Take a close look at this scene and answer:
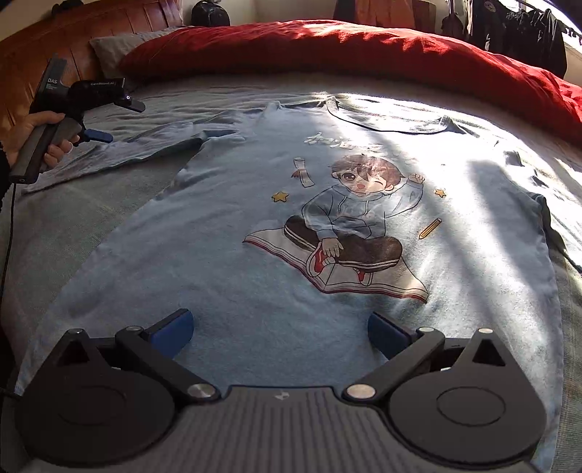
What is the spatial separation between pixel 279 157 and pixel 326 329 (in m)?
0.188

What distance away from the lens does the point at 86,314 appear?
15.8cm

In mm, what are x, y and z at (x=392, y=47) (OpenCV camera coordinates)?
(265, -489, 479)

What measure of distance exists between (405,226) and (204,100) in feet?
1.660

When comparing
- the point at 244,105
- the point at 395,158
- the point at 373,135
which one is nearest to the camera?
the point at 395,158

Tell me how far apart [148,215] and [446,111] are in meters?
0.498

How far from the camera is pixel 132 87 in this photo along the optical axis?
2.811 feet

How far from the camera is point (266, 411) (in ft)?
0.166

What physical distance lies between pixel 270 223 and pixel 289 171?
0.071 meters

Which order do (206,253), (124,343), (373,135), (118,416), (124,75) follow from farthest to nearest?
1. (124,75)
2. (373,135)
3. (206,253)
4. (124,343)
5. (118,416)

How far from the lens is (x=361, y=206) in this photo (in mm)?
207

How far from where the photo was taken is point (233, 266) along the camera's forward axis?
0.178 m

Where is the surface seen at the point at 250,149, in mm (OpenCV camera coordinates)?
(-35, -111, 284)

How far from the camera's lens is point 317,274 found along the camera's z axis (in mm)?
169

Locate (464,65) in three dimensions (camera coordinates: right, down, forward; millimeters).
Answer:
(429, -435, 417)

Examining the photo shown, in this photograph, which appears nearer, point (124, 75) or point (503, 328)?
point (503, 328)

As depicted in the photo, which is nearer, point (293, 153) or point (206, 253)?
point (206, 253)

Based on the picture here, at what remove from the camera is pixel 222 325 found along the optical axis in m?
0.149

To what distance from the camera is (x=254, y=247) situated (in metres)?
0.187

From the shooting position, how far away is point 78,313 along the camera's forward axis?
0.158 m

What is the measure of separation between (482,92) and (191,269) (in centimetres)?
71.9

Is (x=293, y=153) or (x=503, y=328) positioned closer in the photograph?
(x=503, y=328)

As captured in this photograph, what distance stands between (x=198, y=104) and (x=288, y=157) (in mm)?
350
